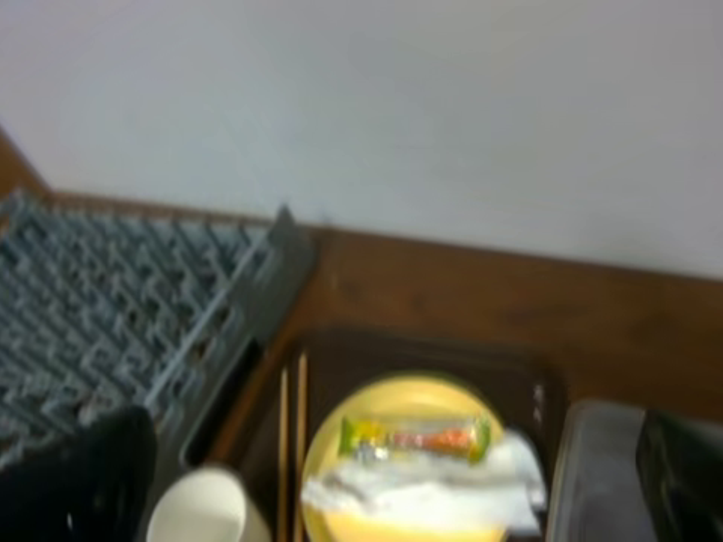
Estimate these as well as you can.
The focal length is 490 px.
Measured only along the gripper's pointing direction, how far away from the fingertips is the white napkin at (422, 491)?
roughly 0.220 meters
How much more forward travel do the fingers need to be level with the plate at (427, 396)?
roughly 0.314 meters
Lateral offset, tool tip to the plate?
right: 0.034 meters
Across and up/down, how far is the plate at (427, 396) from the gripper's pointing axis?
right: 0.034 meters, down: 0.243 meters
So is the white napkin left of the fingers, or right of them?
right
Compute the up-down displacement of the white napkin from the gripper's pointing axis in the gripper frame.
down: 0.265 meters
